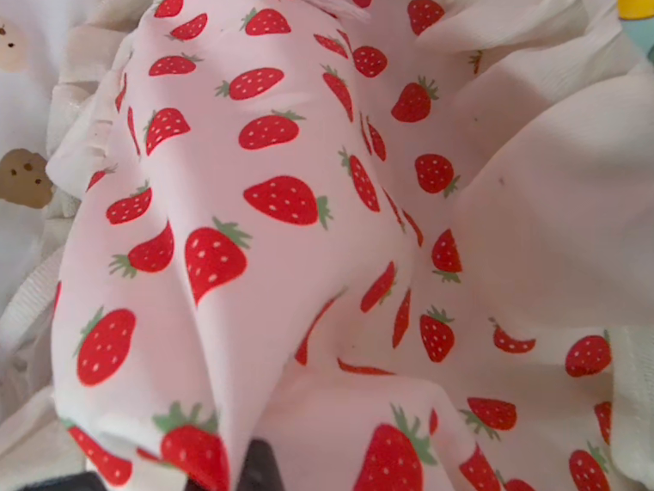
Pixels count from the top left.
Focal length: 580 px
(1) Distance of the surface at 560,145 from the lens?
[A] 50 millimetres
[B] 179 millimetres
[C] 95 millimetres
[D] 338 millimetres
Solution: [B]
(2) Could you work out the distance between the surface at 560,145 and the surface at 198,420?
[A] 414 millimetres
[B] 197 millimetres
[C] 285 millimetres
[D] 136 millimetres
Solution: [D]
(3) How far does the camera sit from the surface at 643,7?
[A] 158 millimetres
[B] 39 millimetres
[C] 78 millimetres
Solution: [A]
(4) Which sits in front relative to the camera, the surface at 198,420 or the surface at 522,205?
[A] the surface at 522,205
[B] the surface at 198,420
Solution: [B]
